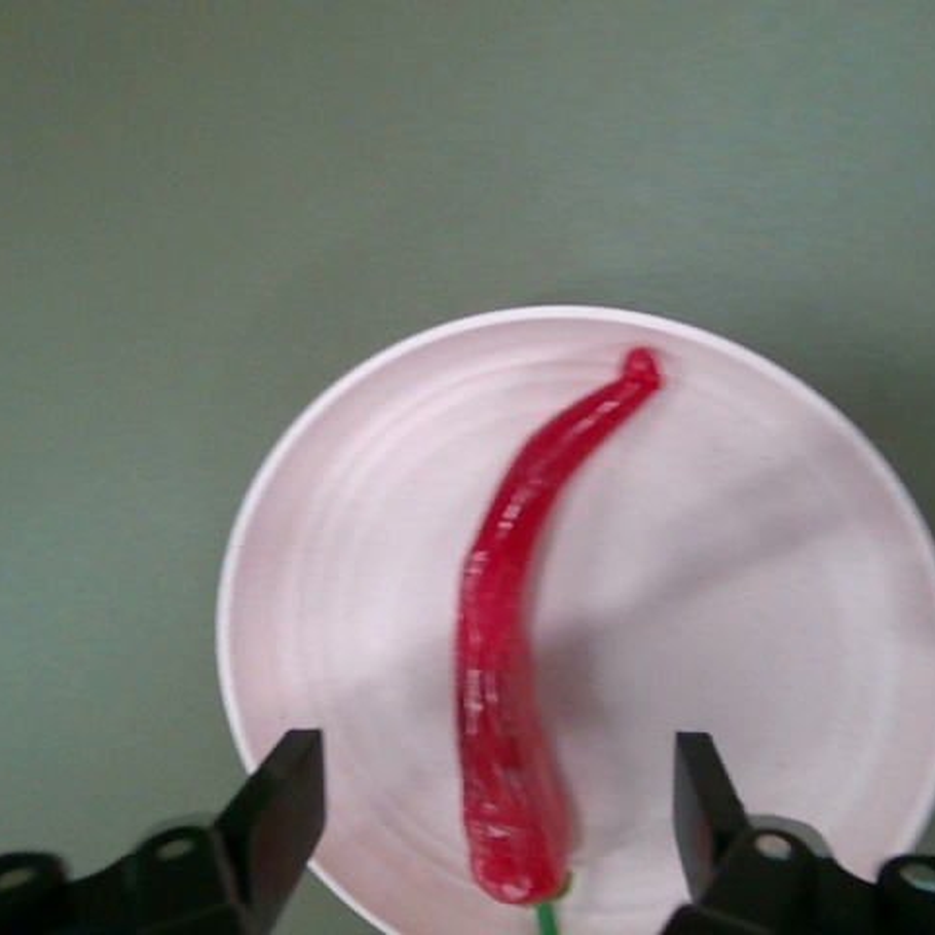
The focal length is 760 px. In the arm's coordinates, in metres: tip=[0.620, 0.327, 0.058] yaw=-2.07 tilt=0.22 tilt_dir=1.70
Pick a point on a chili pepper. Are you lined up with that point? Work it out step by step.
Chili pepper: at (521, 634)
Where the gripper would land: (547, 645)
Error right in the picture ~ -0.008 m
Error up in the picture ~ 0.004 m
Picture right, in the arm's axes = (cos(yaw), sin(yaw)) = (cos(-2.07), sin(-2.07)) = (-0.479, -0.878)
Picture up, in the arm's axes = (-sin(yaw), cos(yaw)) = (0.878, -0.479)
Move = error right * picture right + error up * picture up = -0.008 * (-0.479, -0.878) + 0.004 * (0.878, -0.479) = (0.007, 0.005) m
Goal = tip + move = (0.620, 0.327) + (0.007, 0.005) = (0.627, 0.332) m
Length of the move = sqrt(0.007**2 + 0.005**2) = 0.009 m
Lined up (within 0.02 m)? 0.009 < 0.02, so yes
